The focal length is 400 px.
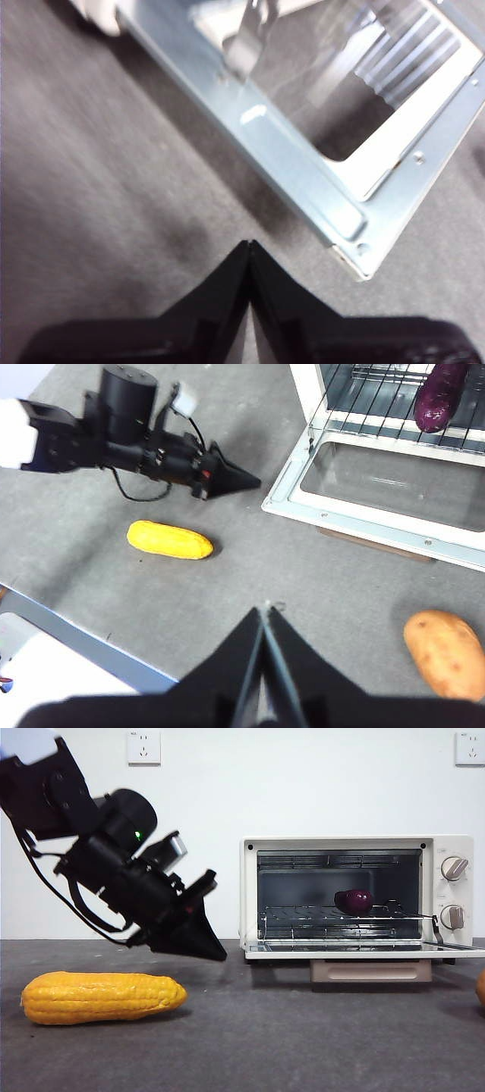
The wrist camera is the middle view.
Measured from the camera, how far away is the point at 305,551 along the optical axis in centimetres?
51.4

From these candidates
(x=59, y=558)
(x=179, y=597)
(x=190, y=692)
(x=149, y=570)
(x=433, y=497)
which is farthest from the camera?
(x=59, y=558)

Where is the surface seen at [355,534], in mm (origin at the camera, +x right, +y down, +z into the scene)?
(136, -14, 477)

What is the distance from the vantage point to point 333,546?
0.505 meters

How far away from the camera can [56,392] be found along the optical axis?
86.5cm

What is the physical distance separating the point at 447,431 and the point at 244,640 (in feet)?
1.548

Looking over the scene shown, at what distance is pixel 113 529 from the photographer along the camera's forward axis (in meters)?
0.638

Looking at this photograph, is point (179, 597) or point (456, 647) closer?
point (456, 647)

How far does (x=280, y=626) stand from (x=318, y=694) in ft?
0.114

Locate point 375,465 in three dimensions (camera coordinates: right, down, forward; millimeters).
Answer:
(183, -111, 539)

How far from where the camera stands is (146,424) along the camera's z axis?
44.3cm

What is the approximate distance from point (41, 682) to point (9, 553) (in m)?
0.248

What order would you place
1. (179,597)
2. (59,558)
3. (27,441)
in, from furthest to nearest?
(59,558) → (179,597) → (27,441)

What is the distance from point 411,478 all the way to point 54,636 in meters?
0.536

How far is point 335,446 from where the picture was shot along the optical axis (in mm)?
574

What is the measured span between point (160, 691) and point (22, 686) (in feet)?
0.657

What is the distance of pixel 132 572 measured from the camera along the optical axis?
1.929 feet

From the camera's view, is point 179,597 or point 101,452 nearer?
point 101,452

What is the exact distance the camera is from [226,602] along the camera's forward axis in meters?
0.518

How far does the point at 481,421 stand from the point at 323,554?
9.51 inches

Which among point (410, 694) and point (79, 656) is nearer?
point (410, 694)

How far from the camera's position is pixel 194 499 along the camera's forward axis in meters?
0.613

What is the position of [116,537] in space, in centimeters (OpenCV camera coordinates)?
(-19.3, -1.4, 62.9)
